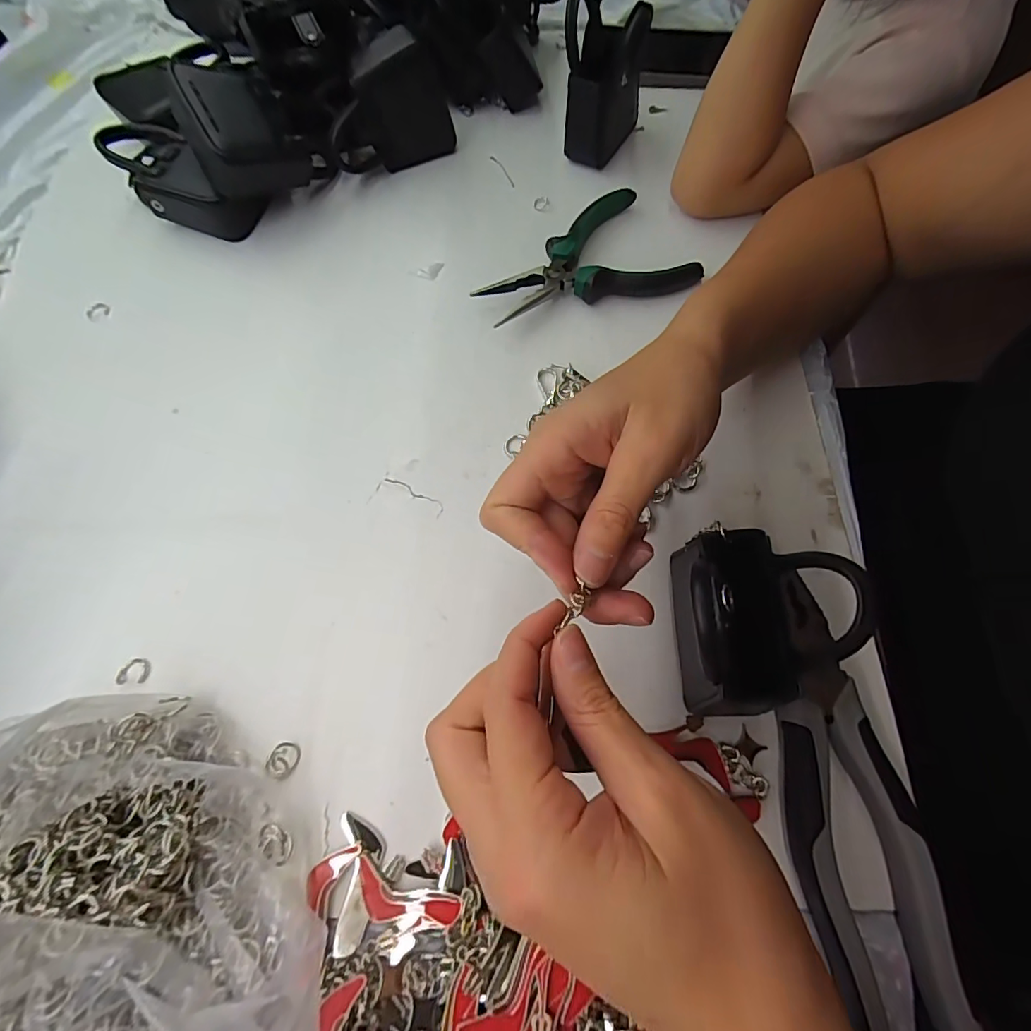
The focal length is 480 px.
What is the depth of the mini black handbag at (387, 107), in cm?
36.9
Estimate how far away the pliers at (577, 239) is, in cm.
34.1
